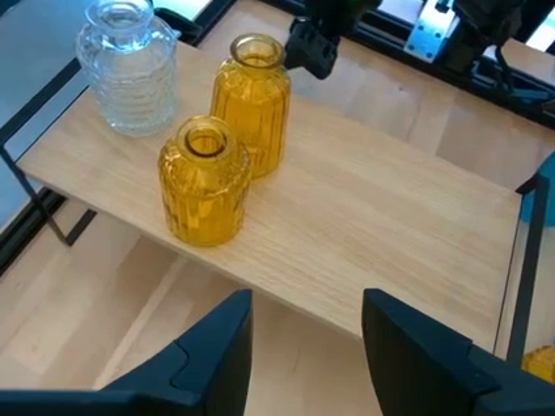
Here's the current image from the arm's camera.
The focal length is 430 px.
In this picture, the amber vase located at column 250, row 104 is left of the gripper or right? left
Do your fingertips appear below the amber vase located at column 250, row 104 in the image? yes
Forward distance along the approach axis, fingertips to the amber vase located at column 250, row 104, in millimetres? ~209mm
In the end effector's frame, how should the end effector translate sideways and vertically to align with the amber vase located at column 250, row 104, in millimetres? 22mm to the left / 39mm up
